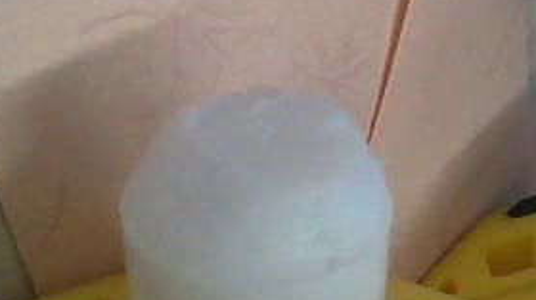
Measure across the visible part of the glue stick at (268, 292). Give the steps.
Real size ≈ 2.0 cm
Opposite edges: (131, 292), (383, 292)
Size in the image = 383 − 131 = 252 px
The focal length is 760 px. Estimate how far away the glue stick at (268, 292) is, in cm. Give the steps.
Distance from the camera = focal length × real size / size in the image = 760 × 2.0 / 252 = 6.0 cm
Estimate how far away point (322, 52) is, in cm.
11.1
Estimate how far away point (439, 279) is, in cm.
13.9
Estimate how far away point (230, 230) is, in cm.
5.6
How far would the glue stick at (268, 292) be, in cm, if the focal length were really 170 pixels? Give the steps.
Distance from the camera = focal length × real size / size in the image = 170 × 2.0 / 252 = 1.3 cm
